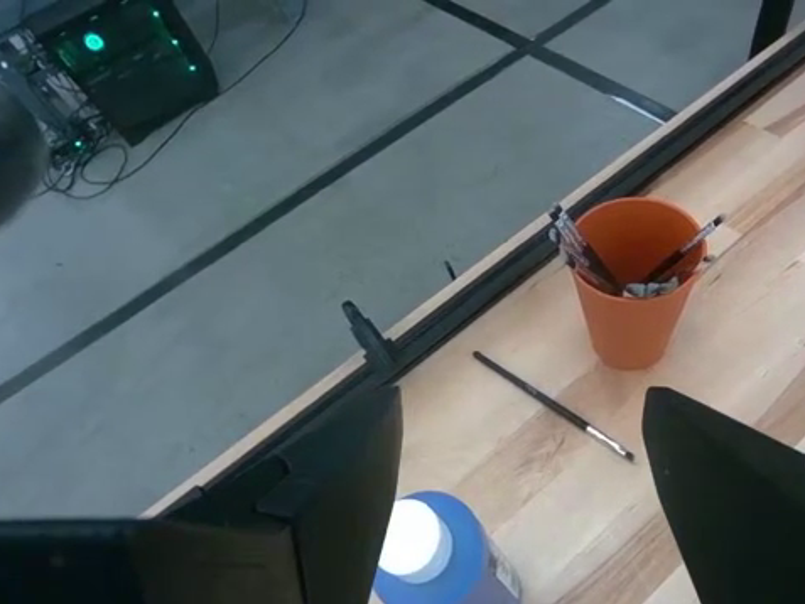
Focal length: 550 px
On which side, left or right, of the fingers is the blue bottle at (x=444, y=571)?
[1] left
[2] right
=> [1] left
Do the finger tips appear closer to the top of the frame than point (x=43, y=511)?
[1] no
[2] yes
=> [2] yes
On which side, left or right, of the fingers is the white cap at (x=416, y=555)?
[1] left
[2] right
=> [1] left
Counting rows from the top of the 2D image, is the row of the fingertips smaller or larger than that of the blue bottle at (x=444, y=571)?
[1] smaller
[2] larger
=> [1] smaller
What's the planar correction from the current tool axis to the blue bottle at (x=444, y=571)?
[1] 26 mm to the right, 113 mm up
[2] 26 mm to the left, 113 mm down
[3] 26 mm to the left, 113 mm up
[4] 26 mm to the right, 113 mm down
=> [2] 26 mm to the left, 113 mm down
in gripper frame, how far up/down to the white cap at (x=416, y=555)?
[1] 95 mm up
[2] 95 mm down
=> [2] 95 mm down
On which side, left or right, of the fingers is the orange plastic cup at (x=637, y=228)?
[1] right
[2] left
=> [1] right
